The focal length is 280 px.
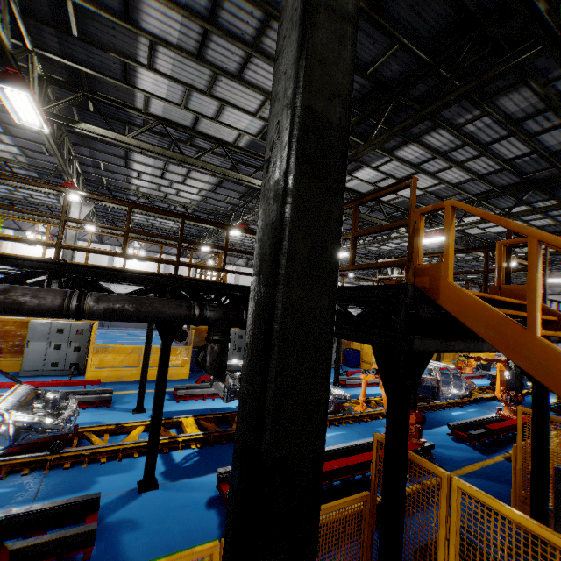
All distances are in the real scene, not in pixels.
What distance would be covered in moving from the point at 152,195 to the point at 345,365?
16.7 meters

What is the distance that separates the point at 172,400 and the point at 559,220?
19205 millimetres

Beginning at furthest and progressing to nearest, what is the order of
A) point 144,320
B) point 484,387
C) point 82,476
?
point 484,387
point 82,476
point 144,320

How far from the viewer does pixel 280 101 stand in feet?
6.06

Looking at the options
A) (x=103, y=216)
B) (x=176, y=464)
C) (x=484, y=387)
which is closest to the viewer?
(x=176, y=464)

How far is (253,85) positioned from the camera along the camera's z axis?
6984 millimetres

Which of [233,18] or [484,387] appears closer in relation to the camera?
[233,18]

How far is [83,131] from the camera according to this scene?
7660mm

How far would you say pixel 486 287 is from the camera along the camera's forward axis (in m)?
6.04

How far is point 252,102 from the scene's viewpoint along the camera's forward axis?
25.0 feet

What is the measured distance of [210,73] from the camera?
22.1ft

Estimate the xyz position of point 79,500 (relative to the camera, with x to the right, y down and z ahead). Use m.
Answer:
(-3.24, 3.53, 4.52)

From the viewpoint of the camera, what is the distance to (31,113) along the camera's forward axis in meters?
6.58

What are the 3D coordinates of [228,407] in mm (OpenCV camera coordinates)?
(-1877, 4558, 10094)

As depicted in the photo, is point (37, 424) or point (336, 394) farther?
point (336, 394)

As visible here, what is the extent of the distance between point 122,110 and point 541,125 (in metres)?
11.6

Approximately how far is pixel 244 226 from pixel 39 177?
10.9 m

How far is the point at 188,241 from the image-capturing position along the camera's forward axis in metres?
6.01

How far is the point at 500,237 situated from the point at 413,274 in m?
17.7

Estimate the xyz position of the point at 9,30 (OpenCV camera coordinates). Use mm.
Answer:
(-5100, -4705, 5273)

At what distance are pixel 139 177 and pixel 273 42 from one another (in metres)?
9.94

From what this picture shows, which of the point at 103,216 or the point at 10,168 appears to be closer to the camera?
the point at 10,168

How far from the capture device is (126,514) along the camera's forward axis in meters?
4.82
